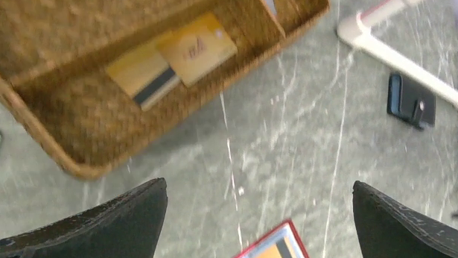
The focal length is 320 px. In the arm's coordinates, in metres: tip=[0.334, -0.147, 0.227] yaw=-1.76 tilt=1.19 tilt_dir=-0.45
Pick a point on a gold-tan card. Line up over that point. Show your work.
Gold-tan card: at (199, 46)
Spot straight below the gripper: (151, 203)
Gap right in the picture ≈ 0.031 m
Gap up in the picture ≈ 0.177 m
Picture right, in the arm's axes = (cos(yaw), sin(yaw)) = (cos(-1.76), sin(-1.76)) = (-0.188, -0.982)
Picture up, in the arm's axes = (-sin(yaw), cos(yaw)) = (0.982, -0.188)
Move = gap right × picture right + gap up × picture up = 0.031 × (-0.188, -0.982) + 0.177 × (0.982, -0.188) = (0.168, -0.064) m
Target = tip + move = (0.334, -0.147) + (0.168, -0.064) = (0.502, -0.211) m
Length of the move = √(0.168² + (-0.064)²) = 0.180 m
Already lined up (within 0.02 m)? 0.180 ≥ 0.02, so no
